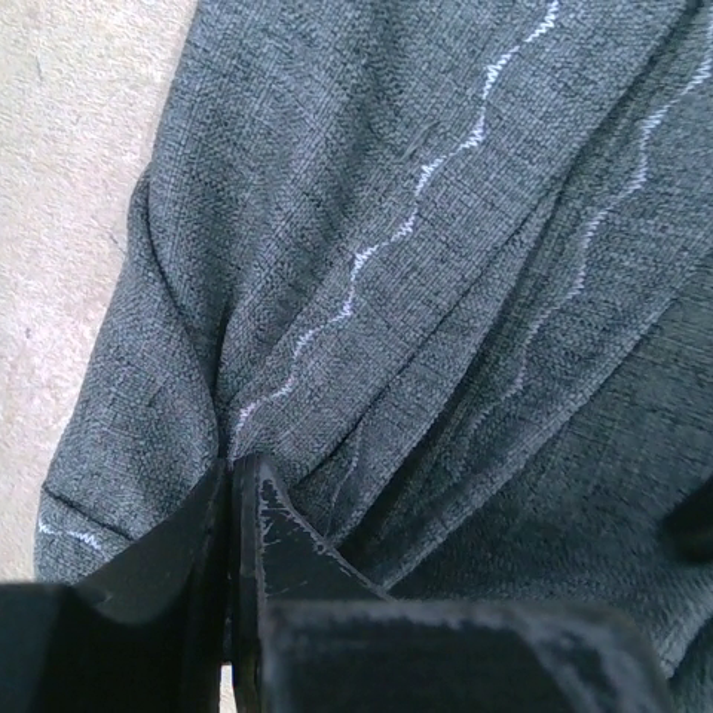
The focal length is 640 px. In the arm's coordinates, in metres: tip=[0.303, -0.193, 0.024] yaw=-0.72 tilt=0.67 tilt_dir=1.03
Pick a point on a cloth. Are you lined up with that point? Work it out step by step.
Cloth: at (514, 236)
Spot straight below the gripper: (243, 470)
Offset right in the image ~ 0.057 m
Offset up in the image ~ 0.054 m
Image right, in the arm's axes = (cos(yaw), sin(yaw)) = (cos(-0.72), sin(-0.72)) = (0.752, -0.659)
Image up, in the arm's axes = (-sin(yaw), cos(yaw)) = (0.659, 0.752)
Move = offset right * image right + offset up * image up = 0.057 * (0.752, -0.659) + 0.054 * (0.659, 0.752) = (0.078, 0.003) m
Goal = tip + move = (0.303, -0.193) + (0.078, 0.003) = (0.381, -0.190) m
Distance to move = sqrt(0.078**2 + 0.003**2) = 0.078 m
Lined up (within 0.02 m)? 0.078 >= 0.02, so no
